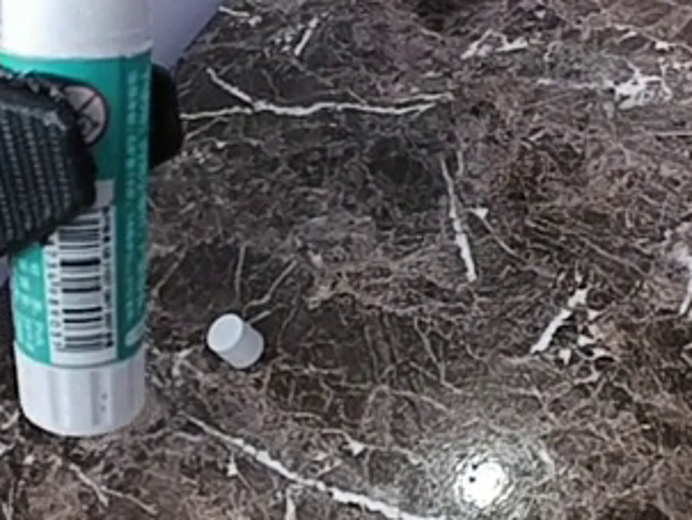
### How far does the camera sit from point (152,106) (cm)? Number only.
12.1

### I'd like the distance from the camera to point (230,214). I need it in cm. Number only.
50.9

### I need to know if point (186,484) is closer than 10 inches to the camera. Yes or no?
No.

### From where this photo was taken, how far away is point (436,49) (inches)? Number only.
19.8

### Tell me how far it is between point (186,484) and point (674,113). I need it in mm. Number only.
327

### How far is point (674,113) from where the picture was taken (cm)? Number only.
38.8

